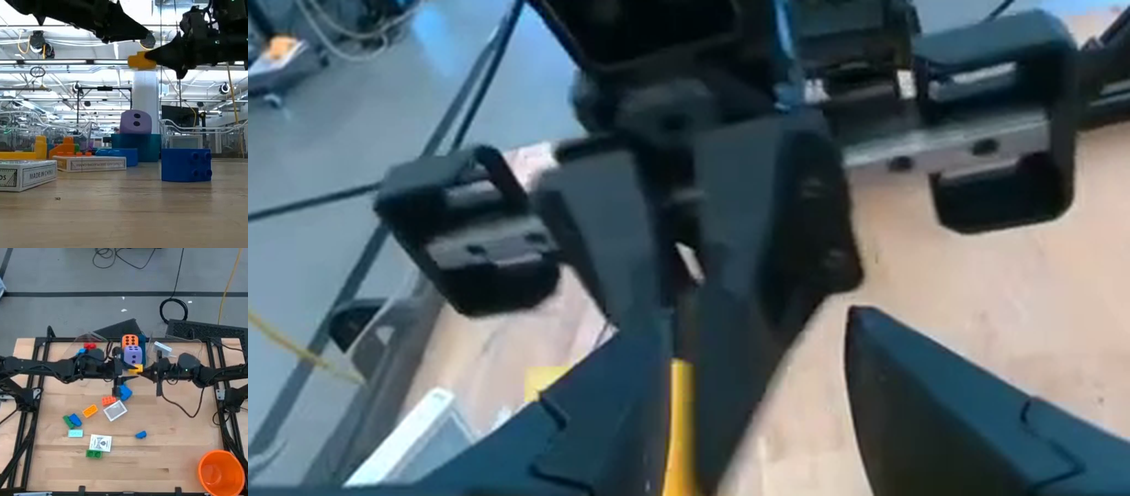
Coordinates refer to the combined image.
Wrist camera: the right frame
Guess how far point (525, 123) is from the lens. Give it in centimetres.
277.5 centimetres

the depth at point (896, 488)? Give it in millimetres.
88 millimetres

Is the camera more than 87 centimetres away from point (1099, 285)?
nope

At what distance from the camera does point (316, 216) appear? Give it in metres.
2.716 metres

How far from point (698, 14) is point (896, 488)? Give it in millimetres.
128 millimetres

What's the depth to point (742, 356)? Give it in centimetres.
14.8 centimetres

